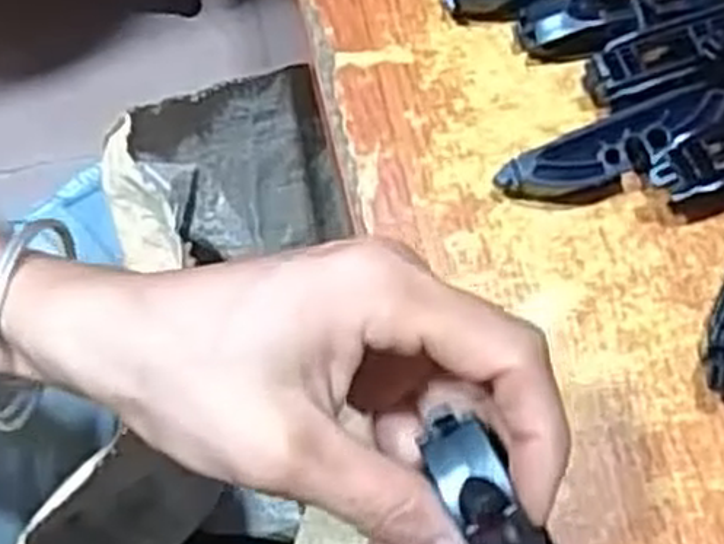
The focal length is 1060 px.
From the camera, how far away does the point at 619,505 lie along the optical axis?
1.033 ft

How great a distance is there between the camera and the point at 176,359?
0.779 ft

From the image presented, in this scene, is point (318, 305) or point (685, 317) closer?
point (318, 305)

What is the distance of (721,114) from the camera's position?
1.102ft

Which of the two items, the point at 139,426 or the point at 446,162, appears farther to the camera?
the point at 446,162

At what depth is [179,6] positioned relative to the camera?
3.270 feet

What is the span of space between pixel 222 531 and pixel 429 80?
0.363 metres

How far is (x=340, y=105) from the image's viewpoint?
353mm

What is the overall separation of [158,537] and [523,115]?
0.302 meters

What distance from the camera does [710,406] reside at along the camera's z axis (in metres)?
0.325

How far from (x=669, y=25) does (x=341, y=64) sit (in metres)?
0.109

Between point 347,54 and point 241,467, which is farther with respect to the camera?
point 347,54

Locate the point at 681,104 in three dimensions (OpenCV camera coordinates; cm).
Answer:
(10.2, -5.4, 33.8)

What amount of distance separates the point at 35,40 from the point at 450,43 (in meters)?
0.786

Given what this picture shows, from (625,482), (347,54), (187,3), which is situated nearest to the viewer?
(625,482)

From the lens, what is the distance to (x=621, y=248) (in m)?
0.341

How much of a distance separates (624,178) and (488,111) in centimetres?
5.0

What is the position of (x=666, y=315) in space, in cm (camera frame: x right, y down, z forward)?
(9.6, 1.4, 33.3)

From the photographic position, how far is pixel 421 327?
0.771 feet

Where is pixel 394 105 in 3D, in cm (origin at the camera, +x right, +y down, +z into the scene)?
(1.1, -5.6, 35.4)

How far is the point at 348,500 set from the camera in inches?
9.35

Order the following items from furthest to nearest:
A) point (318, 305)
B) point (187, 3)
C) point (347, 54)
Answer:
point (187, 3) → point (347, 54) → point (318, 305)

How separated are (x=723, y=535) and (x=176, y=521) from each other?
28.1cm
